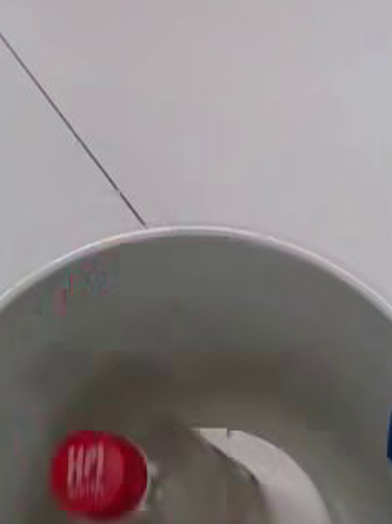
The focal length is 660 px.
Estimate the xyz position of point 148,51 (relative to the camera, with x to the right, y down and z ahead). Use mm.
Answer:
(-46, -209, 643)

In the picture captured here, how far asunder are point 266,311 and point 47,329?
0.331 feet

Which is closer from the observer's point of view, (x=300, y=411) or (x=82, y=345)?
(x=82, y=345)

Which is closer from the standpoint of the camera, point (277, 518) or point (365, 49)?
point (277, 518)

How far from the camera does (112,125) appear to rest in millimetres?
595

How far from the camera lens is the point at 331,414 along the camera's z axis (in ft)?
1.141

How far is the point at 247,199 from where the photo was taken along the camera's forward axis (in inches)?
21.49

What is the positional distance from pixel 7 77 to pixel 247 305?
0.438m

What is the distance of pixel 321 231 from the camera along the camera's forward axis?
526mm

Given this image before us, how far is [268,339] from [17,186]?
32.8 cm

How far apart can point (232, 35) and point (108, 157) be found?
0.609 ft

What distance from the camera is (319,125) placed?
579 mm

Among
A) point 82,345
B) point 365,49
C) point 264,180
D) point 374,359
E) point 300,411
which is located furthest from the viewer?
point 365,49

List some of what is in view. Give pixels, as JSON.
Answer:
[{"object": "plastic bottle", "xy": [184, 512]}]

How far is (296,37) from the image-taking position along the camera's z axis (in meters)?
0.636

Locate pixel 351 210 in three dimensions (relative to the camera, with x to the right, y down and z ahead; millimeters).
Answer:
(122, -41, 533)

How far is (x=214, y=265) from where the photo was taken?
0.292 m

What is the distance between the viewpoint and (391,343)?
0.860 ft
